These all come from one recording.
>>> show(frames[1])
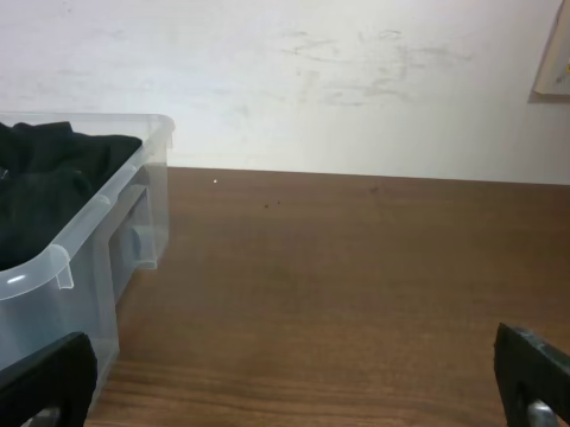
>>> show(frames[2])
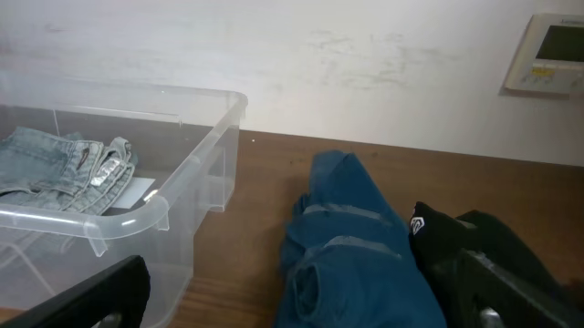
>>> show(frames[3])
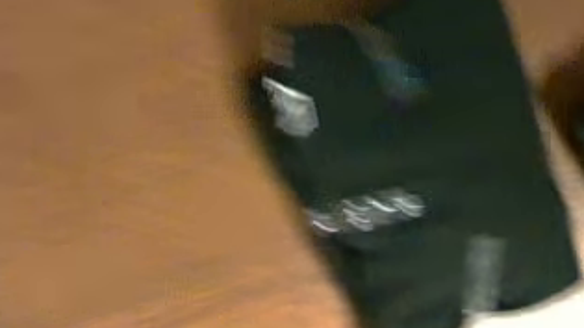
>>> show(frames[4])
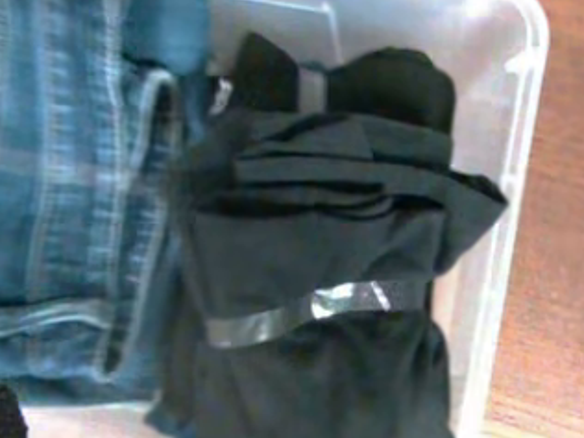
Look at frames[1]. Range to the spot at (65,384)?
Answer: 3 inches
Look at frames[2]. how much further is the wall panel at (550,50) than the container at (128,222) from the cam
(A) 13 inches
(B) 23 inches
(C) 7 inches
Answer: A
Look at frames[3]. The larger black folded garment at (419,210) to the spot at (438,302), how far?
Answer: 2 inches
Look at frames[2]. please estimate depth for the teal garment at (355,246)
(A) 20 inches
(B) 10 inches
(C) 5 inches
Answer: B
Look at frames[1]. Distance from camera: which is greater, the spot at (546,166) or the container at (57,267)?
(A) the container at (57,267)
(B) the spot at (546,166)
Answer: B
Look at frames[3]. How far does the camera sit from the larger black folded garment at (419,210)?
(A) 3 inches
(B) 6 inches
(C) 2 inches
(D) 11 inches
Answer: D
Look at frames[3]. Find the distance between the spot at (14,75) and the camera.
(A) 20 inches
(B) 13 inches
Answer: B
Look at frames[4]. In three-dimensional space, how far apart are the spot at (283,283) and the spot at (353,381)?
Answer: 2 inches
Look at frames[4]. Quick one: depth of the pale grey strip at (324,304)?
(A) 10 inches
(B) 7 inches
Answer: A
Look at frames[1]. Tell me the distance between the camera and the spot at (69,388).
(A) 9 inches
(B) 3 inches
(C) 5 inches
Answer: B
